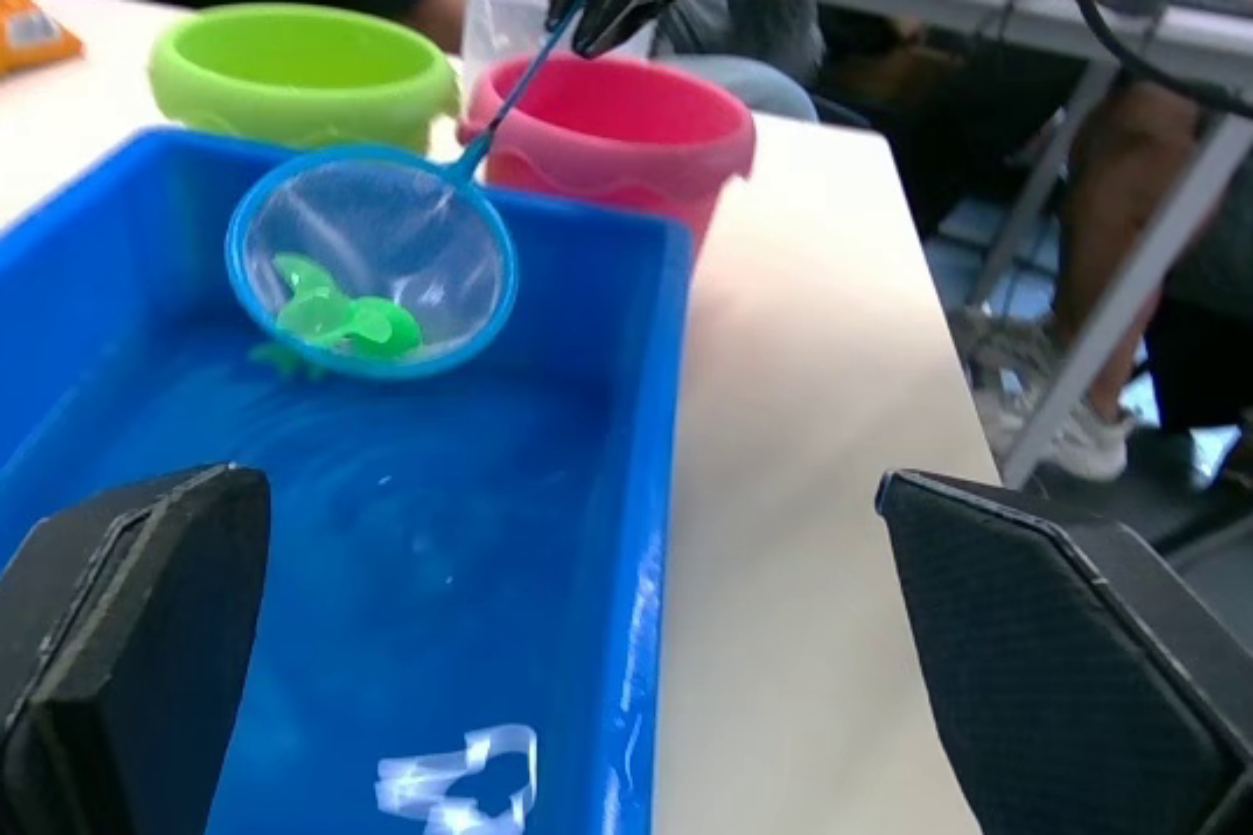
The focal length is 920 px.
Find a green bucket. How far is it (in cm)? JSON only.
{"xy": [213, 89], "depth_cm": 31.7}
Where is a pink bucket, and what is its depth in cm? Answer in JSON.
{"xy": [633, 113], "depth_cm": 41.3}
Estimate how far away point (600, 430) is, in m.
0.329
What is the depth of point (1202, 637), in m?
0.063
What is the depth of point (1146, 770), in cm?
6.2
